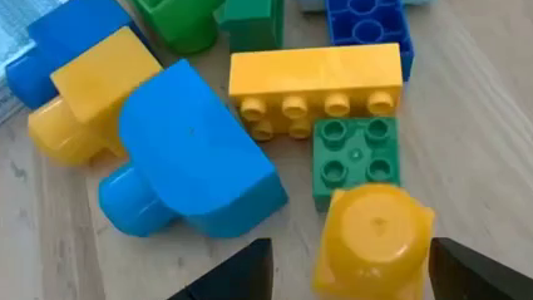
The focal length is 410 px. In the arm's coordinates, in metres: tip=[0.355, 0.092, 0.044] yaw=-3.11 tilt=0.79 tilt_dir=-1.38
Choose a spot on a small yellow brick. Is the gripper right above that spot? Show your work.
Small yellow brick: pixel (375, 244)
Where the gripper would land: (351, 253)
Error right in the image ≈ 0.006 m
Error up in the image ≈ 0.000 m
Image right, in the arm's axes = (cos(yaw), sin(yaw)) = (cos(-3.11), sin(-3.11)) = (-1.000, -0.032)
Image up, in the arm's axes = (-sin(yaw), cos(yaw)) = (0.032, -1.000)
Move = error right × image right + error up × image up = 0.006 × (-1.000, -0.032) + 0.000 × (0.032, -1.000) = (-0.006, 0.000) m
Target = tip + move = (0.355, 0.092) + (-0.006, 0.000) = (0.349, 0.092) m
Length of the move = √((-0.006)² + 0.000²) = 0.006 m
Lined up (within 0.02 m)? 0.006 < 0.02, so yes
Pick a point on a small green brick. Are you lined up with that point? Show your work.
Small green brick: pixel (355, 152)
Where the gripper would land: (351, 253)
Error right in the image ≈ 0.001 m
Error up in the image ≈ 0.044 m
Image right, in the arm's axes = (cos(yaw), sin(yaw)) = (cos(-3.11), sin(-3.11)) = (-1.000, -0.032)
Image up, in the arm's axes = (-sin(yaw), cos(yaw)) = (0.032, -1.000)
Move = error right × image right + error up × image up = 0.001 × (-1.000, -0.032) + 0.044 × (0.032, -1.000) = (0.000, -0.044) m
Target = tip + move = (0.355, 0.092) + (0.000, -0.044) = (0.355, 0.048) m
Length of the move = √(0.000² + (-0.044)²) = 0.044 m
Lined up (within 0.02 m)? 0.044 ≥ 0.02, so no
